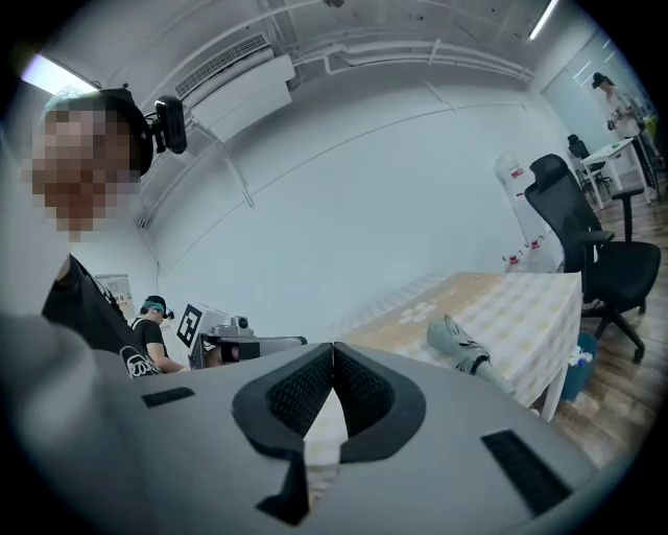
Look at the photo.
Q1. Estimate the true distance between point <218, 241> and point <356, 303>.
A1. around 4.9 ft

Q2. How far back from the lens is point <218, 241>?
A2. around 4.7 ft

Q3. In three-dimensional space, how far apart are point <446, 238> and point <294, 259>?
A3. around 4.3 ft

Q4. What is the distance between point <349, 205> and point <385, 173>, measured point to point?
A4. around 1.5 ft

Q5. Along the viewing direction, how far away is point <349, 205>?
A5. around 4.2 ft

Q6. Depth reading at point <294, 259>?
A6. around 4.3 ft

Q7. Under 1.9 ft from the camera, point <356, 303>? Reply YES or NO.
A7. NO

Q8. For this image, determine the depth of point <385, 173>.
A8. around 4.0 ft

